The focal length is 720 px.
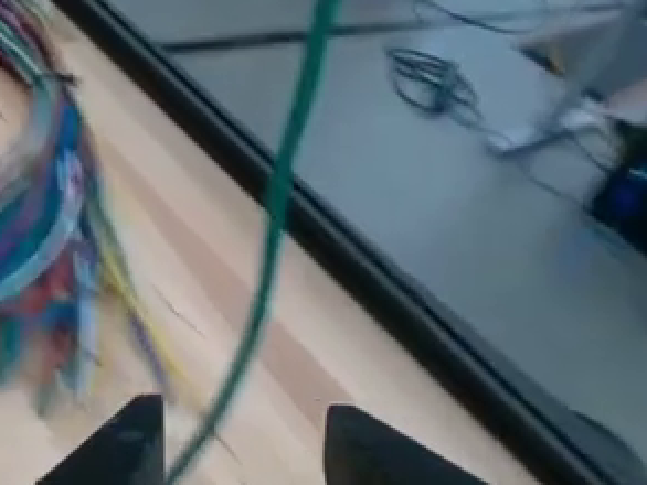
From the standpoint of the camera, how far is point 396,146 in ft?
7.331

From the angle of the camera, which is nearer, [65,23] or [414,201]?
[65,23]

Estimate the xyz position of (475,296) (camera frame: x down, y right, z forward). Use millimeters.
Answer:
(136, 355, 1828)

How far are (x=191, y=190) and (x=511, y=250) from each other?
1748 millimetres

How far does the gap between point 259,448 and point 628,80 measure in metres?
2.938

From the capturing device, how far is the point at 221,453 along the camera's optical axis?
0.279 m

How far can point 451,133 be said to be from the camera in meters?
2.446

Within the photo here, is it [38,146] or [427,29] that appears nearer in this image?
[38,146]

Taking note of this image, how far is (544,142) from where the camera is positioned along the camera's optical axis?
268.5 cm

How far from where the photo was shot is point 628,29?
253.6 cm

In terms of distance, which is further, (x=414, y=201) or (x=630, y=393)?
(x=414, y=201)

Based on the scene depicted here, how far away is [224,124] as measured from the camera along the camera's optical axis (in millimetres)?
433

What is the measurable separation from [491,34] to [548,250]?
1.503 metres

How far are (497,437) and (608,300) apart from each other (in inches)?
71.99

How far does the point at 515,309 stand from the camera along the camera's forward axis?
6.097ft

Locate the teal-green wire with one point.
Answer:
(279, 195)

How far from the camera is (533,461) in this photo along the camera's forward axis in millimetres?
348

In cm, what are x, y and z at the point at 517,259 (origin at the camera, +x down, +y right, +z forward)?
(5.0, 49.9, 203.9)
